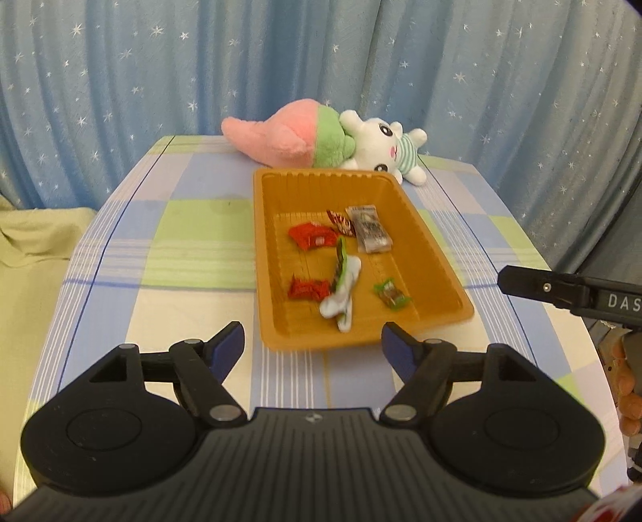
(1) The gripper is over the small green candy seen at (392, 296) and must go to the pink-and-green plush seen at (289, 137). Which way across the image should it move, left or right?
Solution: left
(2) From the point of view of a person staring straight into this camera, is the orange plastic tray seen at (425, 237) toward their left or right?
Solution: left
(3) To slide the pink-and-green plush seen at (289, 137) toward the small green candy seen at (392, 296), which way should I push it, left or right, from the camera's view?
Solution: right
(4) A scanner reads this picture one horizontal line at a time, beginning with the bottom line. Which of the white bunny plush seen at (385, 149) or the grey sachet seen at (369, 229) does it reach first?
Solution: the grey sachet
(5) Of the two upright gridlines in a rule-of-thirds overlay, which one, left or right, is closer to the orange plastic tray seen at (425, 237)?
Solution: right
